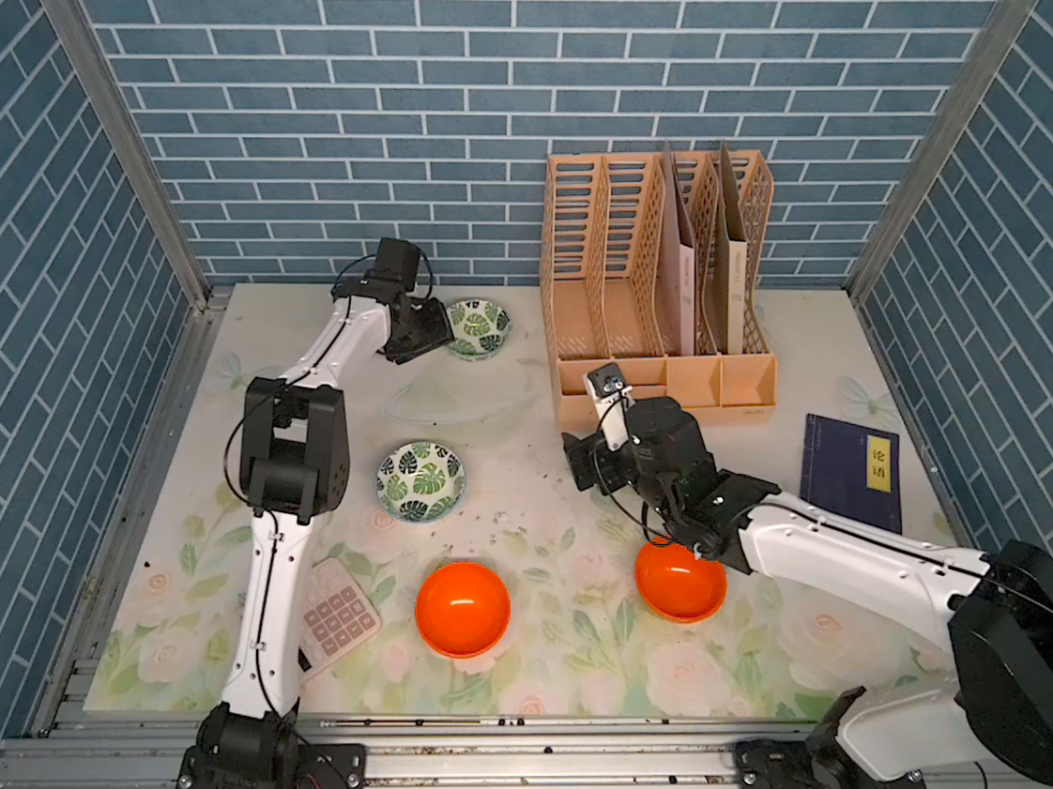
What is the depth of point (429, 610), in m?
0.827
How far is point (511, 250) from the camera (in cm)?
119.9
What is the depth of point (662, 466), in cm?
66.5
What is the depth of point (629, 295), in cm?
123.5
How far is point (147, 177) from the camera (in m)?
1.060
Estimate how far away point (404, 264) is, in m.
0.922
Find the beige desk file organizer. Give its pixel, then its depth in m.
(641, 254), 1.171 m
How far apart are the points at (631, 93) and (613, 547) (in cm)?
63.3
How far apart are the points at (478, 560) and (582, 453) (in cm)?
25.0
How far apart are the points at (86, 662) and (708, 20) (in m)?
1.131
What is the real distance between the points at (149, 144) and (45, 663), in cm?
72.4
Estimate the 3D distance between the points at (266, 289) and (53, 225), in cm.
38.7
